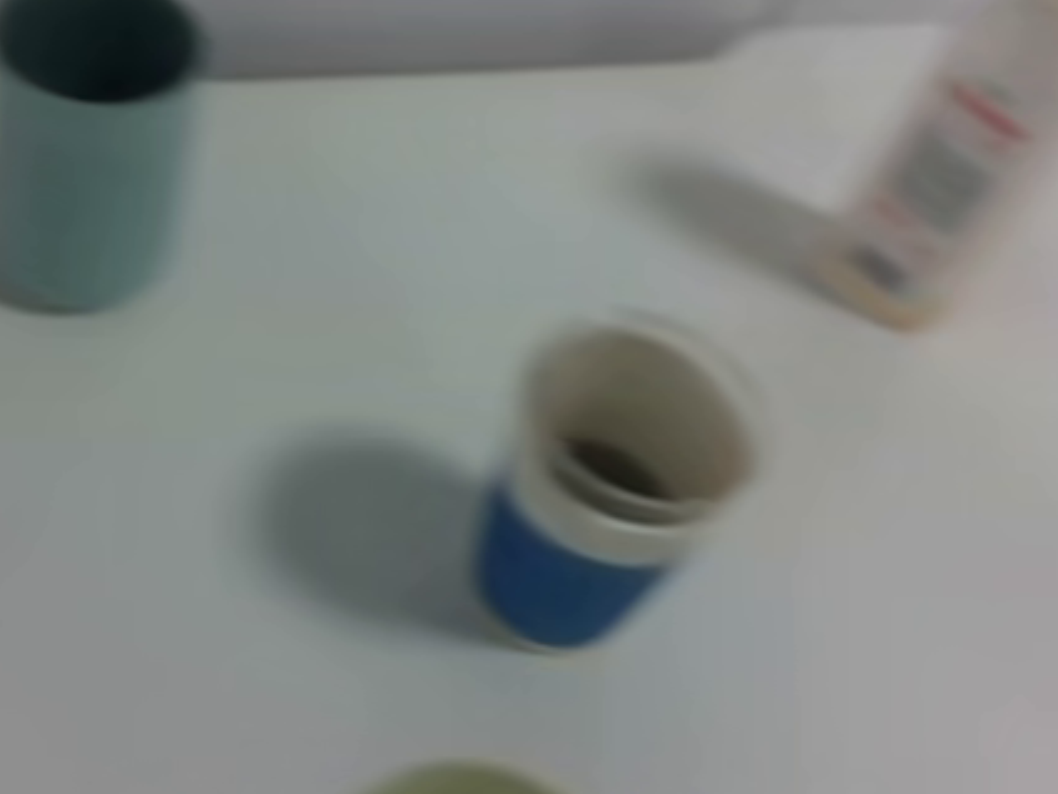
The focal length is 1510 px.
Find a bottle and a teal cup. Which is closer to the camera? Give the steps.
Bottle: pixel (967, 150), depth ≈ 54.8 cm
Teal cup: pixel (93, 138), depth ≈ 46.9 cm
Comparison: 46.9 < 54.8
Answer: teal cup
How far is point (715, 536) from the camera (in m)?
0.540
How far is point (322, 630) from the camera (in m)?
0.463
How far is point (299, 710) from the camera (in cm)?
44.2
